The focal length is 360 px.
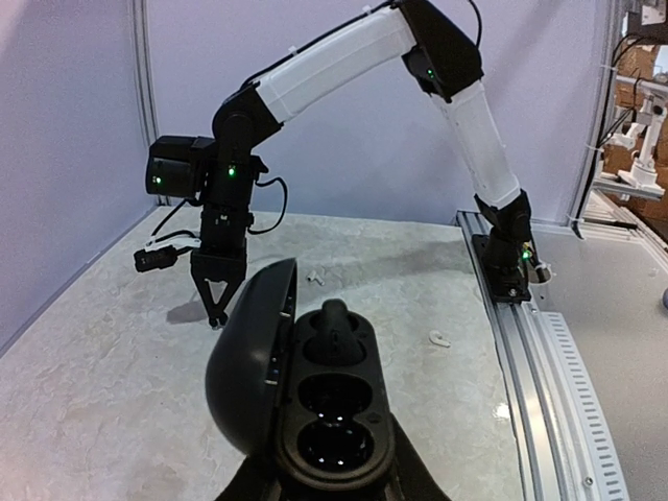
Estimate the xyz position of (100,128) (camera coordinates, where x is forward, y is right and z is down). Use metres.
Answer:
(0.608, -0.481, -0.244)

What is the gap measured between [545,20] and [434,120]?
0.327m

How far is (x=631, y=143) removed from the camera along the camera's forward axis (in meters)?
0.904

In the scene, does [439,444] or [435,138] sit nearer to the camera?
[439,444]

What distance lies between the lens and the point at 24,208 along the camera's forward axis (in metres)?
0.441

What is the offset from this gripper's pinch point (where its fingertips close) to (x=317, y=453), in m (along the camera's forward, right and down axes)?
(-0.029, -0.003, -0.011)

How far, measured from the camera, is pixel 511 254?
0.531 meters

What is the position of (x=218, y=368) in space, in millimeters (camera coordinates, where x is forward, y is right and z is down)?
(63, -21, 24)

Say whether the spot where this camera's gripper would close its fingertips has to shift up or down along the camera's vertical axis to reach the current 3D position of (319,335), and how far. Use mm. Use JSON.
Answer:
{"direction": "up", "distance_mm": 31}

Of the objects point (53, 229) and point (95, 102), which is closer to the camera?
point (53, 229)

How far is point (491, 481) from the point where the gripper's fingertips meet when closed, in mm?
292

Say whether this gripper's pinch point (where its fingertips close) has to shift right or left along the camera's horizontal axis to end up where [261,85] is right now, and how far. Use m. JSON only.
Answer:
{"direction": "left", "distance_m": 0.072}

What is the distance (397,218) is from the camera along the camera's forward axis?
2.624ft

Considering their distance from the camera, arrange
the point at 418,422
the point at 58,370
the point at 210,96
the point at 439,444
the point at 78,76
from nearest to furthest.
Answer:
the point at 439,444 → the point at 418,422 → the point at 58,370 → the point at 78,76 → the point at 210,96

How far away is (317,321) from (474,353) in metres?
0.396

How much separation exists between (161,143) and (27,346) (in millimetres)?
383

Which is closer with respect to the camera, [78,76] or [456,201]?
[78,76]

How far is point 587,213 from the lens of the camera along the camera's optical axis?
79.5cm

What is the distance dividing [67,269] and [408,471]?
2.359 feet

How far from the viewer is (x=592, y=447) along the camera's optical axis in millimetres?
275

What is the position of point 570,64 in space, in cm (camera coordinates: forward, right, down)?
(54.9, 49.1, -37.2)

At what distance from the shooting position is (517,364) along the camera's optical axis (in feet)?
1.295

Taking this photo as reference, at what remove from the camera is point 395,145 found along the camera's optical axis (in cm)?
71.6

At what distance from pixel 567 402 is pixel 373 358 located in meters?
0.401

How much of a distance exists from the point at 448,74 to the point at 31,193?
65.8 cm

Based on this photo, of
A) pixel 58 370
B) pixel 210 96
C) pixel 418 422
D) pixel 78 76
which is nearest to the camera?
pixel 418 422

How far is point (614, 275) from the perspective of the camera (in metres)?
0.553
